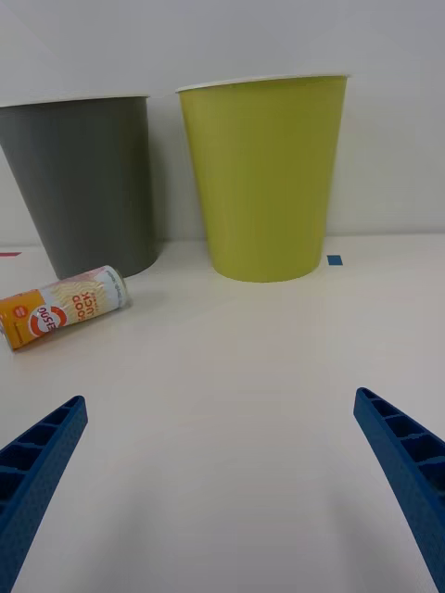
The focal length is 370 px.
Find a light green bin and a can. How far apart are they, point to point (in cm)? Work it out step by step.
Light green bin: pixel (264, 176), depth ≈ 40.0 cm
Can: pixel (65, 307), depth ≈ 37.7 cm
Gap in the image plane ≈ 25.4 cm
Depth gap = 40.0 − 37.7 = 2.3 cm
Distance = √(gap in the image plane² + depth gap²) = √(25.4² + 2.3²) = 25.5 cm
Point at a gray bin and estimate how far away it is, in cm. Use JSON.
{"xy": [89, 185], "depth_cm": 44.1}
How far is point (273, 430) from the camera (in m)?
0.259
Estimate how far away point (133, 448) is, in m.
0.253
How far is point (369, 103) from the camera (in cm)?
50.4
